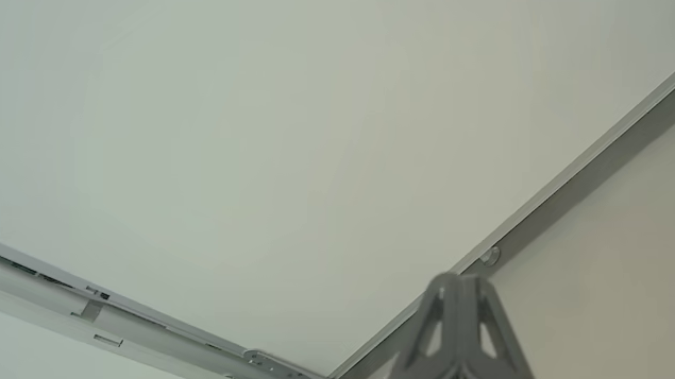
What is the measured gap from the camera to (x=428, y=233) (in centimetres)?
72.5

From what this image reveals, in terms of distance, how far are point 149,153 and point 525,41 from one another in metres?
0.465

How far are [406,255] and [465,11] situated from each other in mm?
344

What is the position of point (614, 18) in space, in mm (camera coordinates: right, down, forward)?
(302, -191, 543)

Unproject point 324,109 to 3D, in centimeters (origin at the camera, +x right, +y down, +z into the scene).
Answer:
(-1.2, -9.3, 64.0)

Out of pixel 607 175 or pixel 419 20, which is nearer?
pixel 419 20

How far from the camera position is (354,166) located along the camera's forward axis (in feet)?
2.224

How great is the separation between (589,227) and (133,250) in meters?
0.626

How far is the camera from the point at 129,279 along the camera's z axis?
0.808 m

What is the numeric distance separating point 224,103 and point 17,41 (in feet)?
0.687

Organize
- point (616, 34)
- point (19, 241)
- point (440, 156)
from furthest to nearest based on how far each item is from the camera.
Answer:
point (19, 241)
point (440, 156)
point (616, 34)

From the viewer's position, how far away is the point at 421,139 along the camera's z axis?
0.649 m

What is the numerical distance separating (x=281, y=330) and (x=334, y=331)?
0.275 ft

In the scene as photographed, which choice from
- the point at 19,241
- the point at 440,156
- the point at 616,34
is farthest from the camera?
the point at 19,241

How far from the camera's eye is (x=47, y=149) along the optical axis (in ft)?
2.278

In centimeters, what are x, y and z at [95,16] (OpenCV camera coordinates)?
(-24.3, -17.5, 60.4)

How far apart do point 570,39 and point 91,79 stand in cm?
53.1

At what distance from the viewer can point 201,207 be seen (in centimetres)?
72.9

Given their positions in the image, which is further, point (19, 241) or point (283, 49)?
point (19, 241)

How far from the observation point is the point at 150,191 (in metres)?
0.722

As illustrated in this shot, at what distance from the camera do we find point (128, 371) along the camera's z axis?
722mm

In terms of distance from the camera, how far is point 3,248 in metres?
0.780

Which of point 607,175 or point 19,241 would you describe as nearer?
point 607,175
